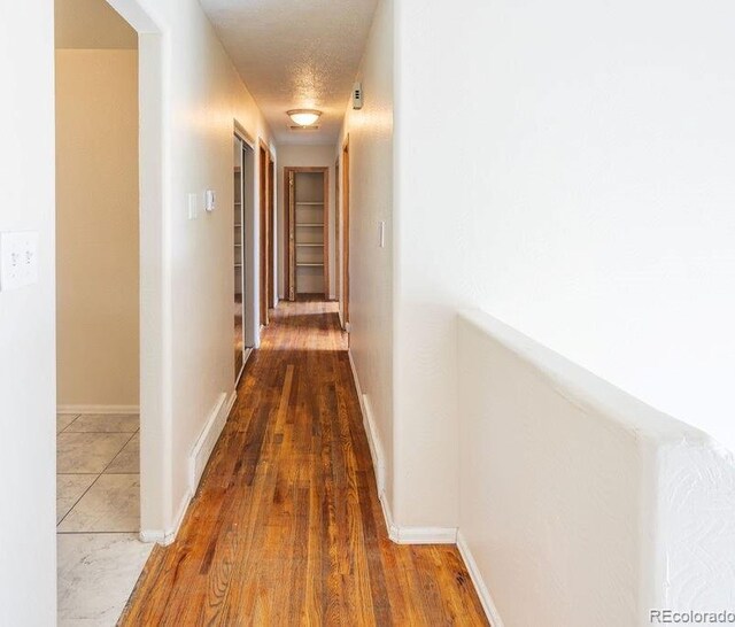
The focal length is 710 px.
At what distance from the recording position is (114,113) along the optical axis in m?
4.07

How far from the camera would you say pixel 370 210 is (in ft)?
12.3

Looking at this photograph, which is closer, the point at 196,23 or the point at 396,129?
the point at 396,129

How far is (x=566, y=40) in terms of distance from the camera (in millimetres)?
2475

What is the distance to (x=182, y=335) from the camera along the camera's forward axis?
288 centimetres

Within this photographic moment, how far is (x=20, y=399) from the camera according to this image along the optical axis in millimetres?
1367

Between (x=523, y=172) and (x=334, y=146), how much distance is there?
24.7 ft

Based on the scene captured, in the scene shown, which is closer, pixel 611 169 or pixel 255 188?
pixel 611 169

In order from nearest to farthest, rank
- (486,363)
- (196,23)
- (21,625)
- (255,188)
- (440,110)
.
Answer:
1. (21,625)
2. (486,363)
3. (440,110)
4. (196,23)
5. (255,188)

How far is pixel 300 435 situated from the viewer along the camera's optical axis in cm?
394

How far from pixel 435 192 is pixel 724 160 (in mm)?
1070

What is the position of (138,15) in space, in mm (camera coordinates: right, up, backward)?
(-739, 962, -2281)

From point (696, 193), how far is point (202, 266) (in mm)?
2168

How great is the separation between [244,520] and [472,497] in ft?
3.17

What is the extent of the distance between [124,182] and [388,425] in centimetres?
232

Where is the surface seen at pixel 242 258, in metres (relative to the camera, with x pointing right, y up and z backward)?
(-1.03, 0.45, -5.82)

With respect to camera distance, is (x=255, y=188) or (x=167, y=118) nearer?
(x=167, y=118)

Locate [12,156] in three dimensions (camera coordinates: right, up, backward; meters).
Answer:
(-0.66, 0.29, -1.31)

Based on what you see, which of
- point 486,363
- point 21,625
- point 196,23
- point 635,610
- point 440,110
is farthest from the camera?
point 196,23

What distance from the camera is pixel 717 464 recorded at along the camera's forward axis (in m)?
1.03

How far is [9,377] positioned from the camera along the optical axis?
1324mm

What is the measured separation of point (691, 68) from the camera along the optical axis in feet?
8.27

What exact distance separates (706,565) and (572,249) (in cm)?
164
